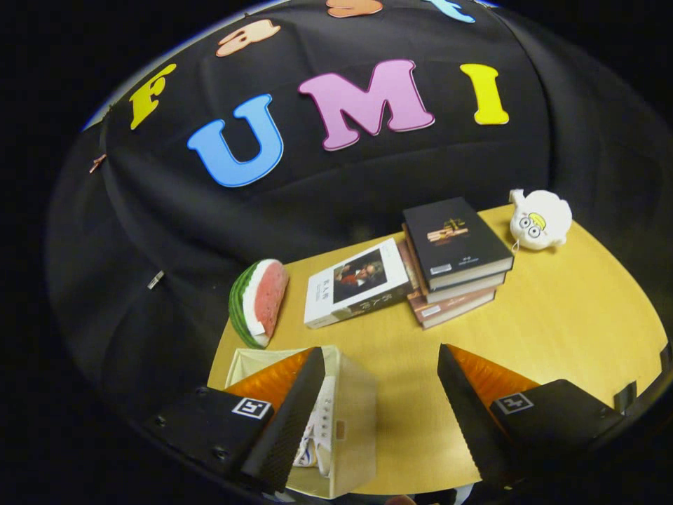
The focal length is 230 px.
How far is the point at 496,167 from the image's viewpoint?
637mm

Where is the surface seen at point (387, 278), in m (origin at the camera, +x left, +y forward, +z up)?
(-0.105, 0.469, -0.061)

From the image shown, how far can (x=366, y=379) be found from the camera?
31.7 centimetres

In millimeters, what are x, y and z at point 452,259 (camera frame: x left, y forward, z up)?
(-205, 371, -14)

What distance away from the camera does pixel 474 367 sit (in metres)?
0.093

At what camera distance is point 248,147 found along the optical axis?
64.1 cm

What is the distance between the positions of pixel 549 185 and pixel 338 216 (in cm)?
97.0

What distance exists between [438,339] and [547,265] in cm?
34.1

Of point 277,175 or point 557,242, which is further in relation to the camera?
point 277,175

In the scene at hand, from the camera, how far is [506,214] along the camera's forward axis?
1.939 feet

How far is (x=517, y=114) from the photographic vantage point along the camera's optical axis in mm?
493

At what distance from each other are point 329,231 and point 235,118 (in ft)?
1.891

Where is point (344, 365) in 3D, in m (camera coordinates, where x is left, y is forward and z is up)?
(-0.004, 0.259, -0.162)

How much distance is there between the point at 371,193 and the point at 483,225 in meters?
0.403

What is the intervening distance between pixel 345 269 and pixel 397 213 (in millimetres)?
337

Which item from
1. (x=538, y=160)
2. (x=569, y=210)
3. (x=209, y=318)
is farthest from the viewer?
(x=209, y=318)

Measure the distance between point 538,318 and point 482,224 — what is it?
0.855 feet

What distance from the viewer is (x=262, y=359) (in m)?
0.310

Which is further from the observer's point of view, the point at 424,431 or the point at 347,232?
the point at 347,232

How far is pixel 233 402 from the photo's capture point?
0.069m

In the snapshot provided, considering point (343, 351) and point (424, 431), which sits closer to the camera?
point (424, 431)

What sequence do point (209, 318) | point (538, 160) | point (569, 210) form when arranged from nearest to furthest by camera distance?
1. point (569, 210)
2. point (538, 160)
3. point (209, 318)

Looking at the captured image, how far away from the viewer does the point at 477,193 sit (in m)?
0.702
